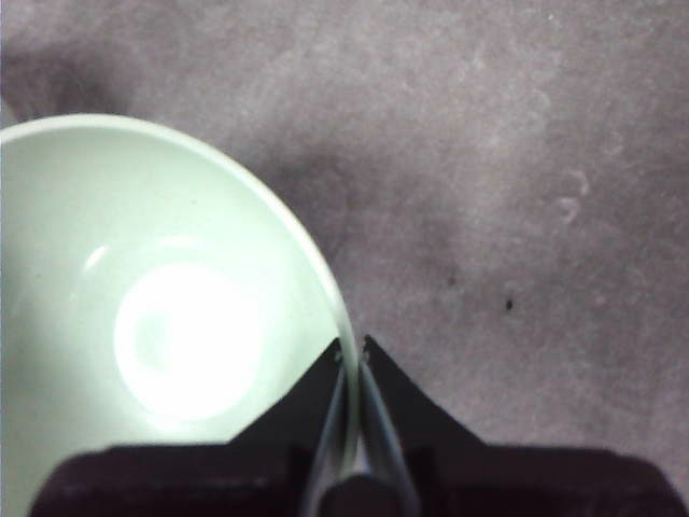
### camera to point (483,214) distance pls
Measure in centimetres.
Approximately 20.1 centimetres.

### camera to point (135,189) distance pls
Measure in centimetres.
Approximately 14.5 centimetres.

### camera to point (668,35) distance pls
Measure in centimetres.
Approximately 20.3 centimetres.

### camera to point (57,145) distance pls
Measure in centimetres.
Approximately 12.8 centimetres.

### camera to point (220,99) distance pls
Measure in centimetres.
Approximately 23.1 centimetres.

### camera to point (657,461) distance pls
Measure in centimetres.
Approximately 17.5 centimetres.

